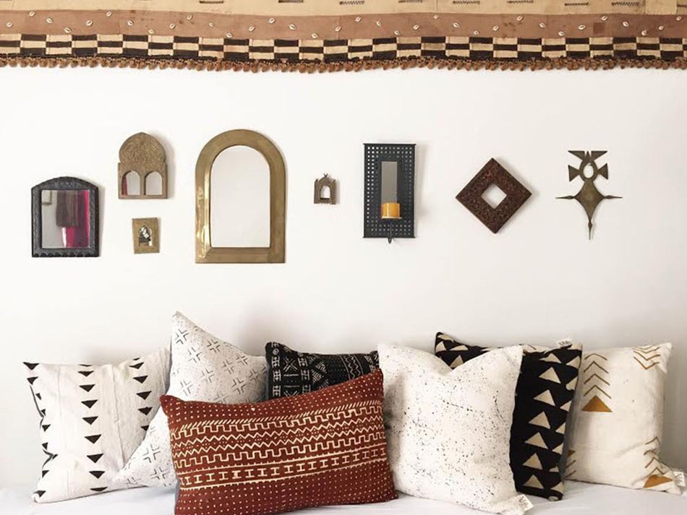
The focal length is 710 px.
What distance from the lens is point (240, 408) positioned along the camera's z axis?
2052 millimetres

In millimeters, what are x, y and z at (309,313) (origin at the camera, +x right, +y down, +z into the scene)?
(-129, 208, 2656)

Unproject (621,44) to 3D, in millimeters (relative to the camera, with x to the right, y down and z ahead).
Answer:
(1037, -796, 2655)

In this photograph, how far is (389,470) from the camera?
2130 millimetres

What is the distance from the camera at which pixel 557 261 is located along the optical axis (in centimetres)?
267

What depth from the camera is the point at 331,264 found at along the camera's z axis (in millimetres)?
2652

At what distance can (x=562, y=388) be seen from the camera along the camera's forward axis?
2.27 meters

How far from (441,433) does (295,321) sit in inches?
30.4

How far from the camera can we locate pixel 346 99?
2.64 metres

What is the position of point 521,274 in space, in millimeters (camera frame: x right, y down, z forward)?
(669, 65, 2671)

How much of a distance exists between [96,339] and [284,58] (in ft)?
4.12

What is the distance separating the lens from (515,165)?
2.66 meters

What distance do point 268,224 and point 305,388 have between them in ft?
2.19

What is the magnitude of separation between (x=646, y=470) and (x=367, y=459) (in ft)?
3.03

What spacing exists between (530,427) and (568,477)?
26cm

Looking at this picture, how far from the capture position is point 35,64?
8.49ft

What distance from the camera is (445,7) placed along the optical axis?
2634mm

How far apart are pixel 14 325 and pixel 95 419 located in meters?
0.64
